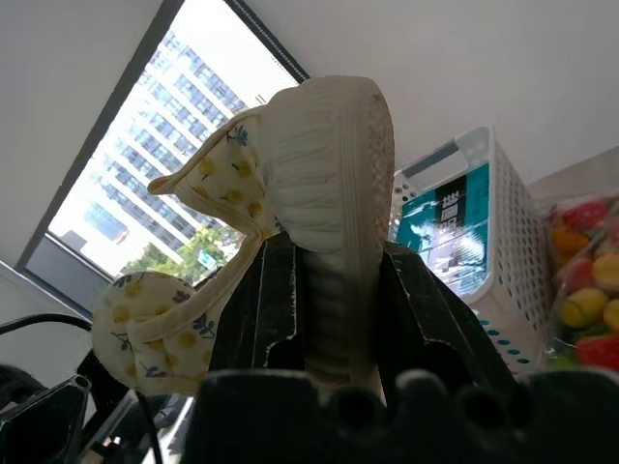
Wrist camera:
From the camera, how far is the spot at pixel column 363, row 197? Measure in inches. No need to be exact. Depth: 3 inches.
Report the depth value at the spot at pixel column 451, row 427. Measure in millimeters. Close to 50 millimeters.
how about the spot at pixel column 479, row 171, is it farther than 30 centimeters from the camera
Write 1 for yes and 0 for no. 1
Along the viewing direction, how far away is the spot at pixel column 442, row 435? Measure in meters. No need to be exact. Approximately 0.05 meters.
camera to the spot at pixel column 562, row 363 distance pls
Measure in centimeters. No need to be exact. That's 29 centimeters.
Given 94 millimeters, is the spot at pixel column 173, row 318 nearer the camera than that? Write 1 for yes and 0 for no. 0
